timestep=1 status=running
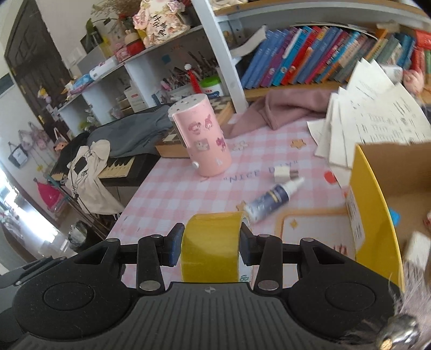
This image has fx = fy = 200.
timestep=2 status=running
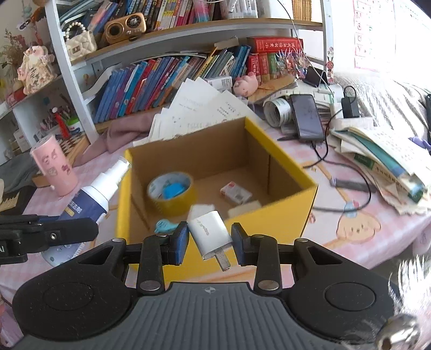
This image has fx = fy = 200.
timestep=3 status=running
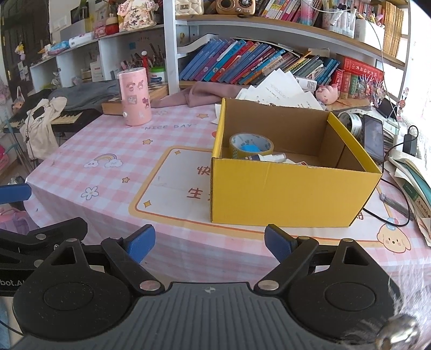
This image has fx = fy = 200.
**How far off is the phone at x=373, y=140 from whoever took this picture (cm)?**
42.7 cm.

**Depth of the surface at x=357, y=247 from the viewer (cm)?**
7.0 cm.

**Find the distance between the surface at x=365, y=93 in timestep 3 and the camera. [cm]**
53.8 cm.

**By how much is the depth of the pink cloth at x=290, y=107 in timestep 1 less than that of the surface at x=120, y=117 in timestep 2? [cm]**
24.0 cm.

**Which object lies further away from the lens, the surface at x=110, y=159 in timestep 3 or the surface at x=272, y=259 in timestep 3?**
The surface at x=110, y=159 in timestep 3.

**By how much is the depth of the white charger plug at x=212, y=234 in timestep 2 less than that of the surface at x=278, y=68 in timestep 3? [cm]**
53.3 cm.

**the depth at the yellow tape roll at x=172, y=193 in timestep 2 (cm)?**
37.3 cm.

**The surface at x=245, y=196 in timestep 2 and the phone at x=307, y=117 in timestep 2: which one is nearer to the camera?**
The surface at x=245, y=196 in timestep 2.

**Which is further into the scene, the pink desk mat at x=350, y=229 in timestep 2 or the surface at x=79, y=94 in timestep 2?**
The surface at x=79, y=94 in timestep 2.

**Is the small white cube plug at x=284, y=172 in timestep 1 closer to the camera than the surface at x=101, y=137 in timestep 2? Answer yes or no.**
Yes.

